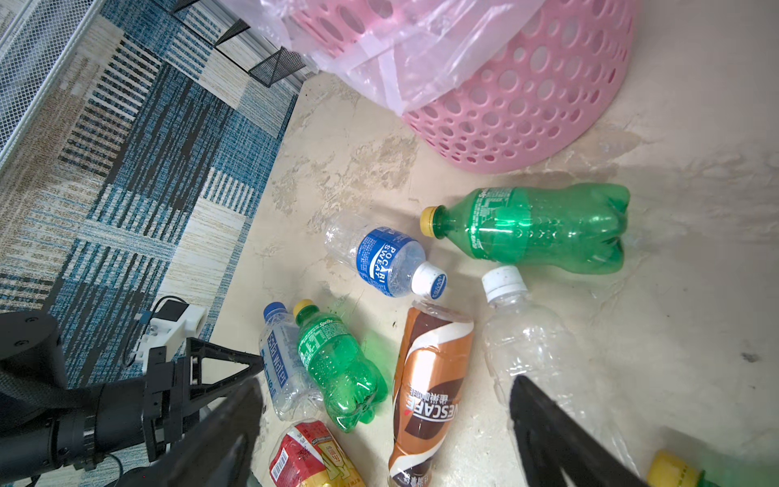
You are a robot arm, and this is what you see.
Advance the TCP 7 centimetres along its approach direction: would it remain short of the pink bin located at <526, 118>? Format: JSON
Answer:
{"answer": true}
